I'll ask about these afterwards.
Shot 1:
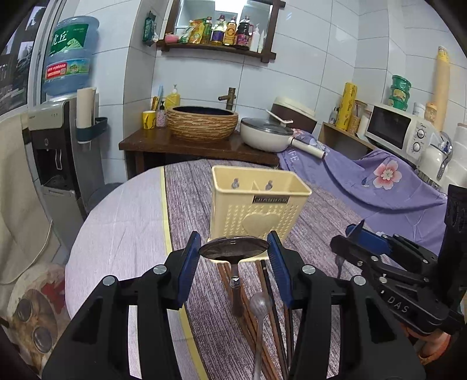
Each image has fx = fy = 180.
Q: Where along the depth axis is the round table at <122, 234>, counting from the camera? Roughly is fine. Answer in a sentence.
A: The round table at <122, 234> lies at roughly 301 mm from the camera.
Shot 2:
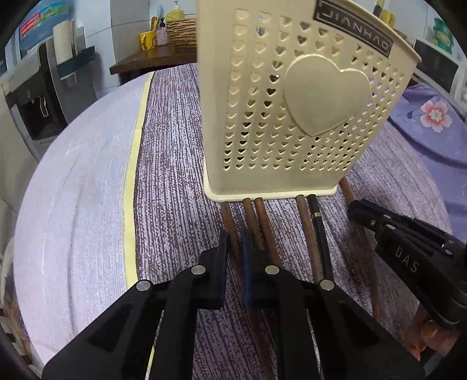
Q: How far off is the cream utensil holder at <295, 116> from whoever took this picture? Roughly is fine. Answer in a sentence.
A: From the viewpoint of this photo, the cream utensil holder at <295, 116> is 87 mm away.
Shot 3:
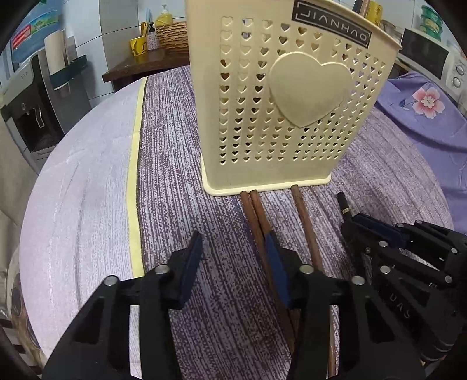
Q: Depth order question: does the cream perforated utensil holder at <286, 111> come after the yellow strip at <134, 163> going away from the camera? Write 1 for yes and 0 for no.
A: 0
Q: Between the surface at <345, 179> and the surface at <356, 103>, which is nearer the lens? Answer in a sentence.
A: Measured from the camera, the closer of the surface at <356, 103> and the surface at <345, 179> is the surface at <356, 103>.
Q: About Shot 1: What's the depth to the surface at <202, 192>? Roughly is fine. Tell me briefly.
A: The surface at <202, 192> sits 474 mm from the camera.
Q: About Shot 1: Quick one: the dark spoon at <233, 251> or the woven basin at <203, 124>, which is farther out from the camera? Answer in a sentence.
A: Looking at the woven basin at <203, 124> and the dark spoon at <233, 251>, the one further back is the woven basin.
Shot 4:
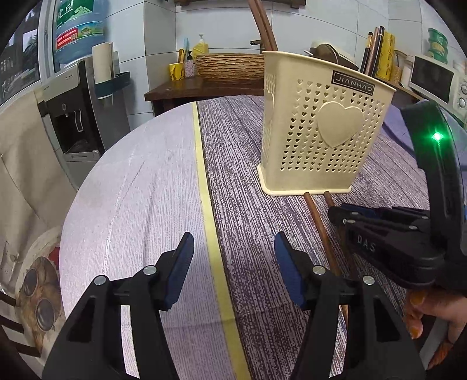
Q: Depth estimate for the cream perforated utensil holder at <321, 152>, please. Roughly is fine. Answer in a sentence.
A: In this image, the depth of the cream perforated utensil holder at <321, 152> is roughly 170 mm.
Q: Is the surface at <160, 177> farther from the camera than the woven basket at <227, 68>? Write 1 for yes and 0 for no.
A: 0
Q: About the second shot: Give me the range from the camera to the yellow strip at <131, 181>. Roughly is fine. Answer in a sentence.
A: The estimated depth of the yellow strip at <131, 181> from the camera is 151 mm.
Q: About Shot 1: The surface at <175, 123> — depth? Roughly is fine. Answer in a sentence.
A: The surface at <175, 123> appears at a camera distance of 781 mm.
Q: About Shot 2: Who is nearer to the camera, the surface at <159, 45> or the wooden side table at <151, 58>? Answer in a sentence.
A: The nearer to the camera, of the surface at <159, 45> and the wooden side table at <151, 58>, is the wooden side table at <151, 58>.
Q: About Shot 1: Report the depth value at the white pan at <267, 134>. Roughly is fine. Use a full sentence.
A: The distance from the camera to the white pan at <267, 134> comes out to 791 mm.
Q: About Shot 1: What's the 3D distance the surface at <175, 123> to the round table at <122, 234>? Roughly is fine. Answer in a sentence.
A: The Euclidean distance from the surface at <175, 123> to the round table at <122, 234> measures 625 mm.
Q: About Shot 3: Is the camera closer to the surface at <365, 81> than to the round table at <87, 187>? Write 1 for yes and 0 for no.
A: 1
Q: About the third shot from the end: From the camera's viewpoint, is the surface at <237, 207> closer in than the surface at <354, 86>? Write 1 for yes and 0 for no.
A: 0
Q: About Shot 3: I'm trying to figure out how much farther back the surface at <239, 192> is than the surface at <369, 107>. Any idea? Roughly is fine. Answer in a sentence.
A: The additional distance from the camera to the surface at <239, 192>, beyond the surface at <369, 107>, is 60 mm.
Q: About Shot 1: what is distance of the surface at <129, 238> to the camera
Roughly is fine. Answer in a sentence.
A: The surface at <129, 238> has a depth from the camera of 297 mm.
